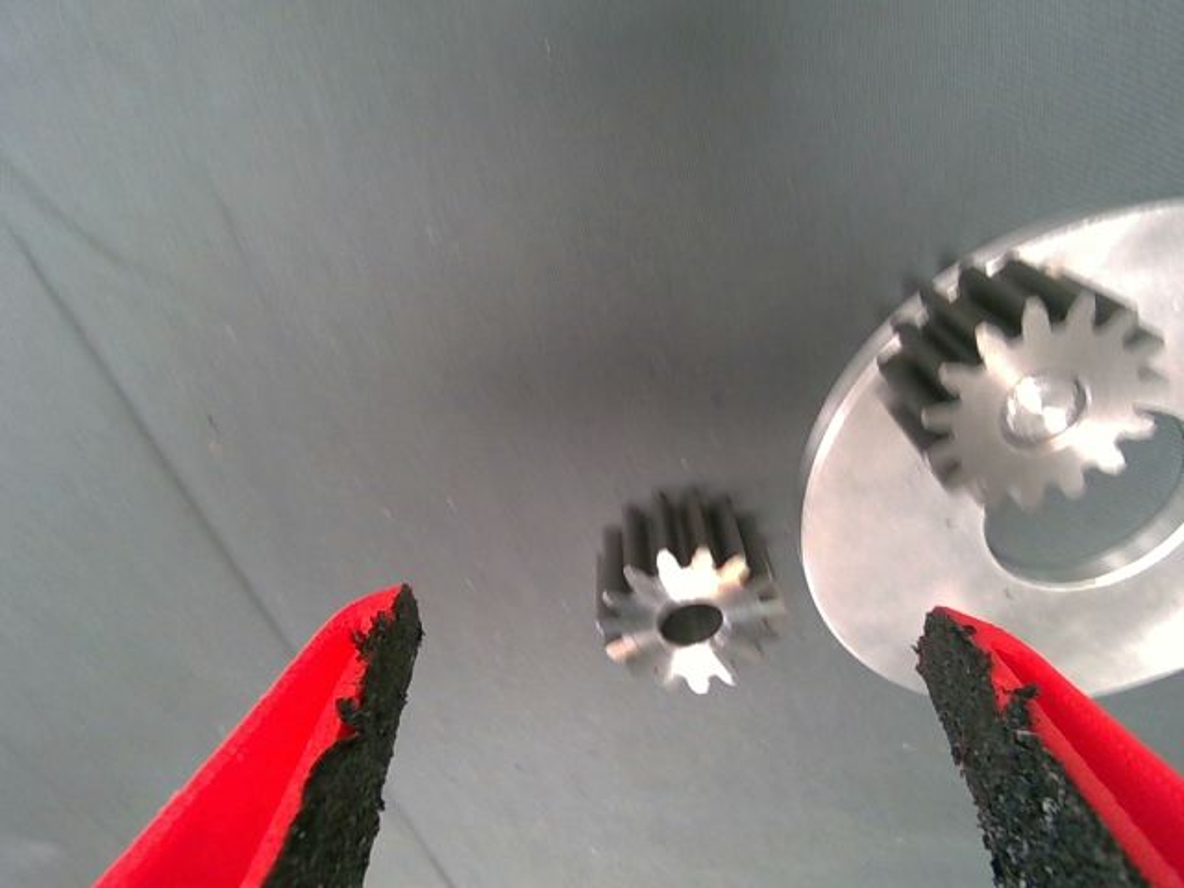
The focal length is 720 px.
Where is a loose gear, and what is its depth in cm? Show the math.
Pixel: (692, 616)
Endpoints: (654, 499), (710, 679)
Apparent size = √((710 − 654)² + (679 − 499)²) = 189 px
Physical size ≈ 4.4 cm
Distance from the camera = focal length × physical size ÷ apparent size = 720 × 4.4 ÷ 189 = 16.8 cm
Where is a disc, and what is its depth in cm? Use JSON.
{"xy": [888, 557], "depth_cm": 17.2}
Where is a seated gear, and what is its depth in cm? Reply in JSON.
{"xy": [1033, 400], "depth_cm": 12.1}
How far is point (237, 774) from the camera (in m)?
0.063
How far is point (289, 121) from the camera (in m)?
0.133
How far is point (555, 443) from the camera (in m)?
0.167
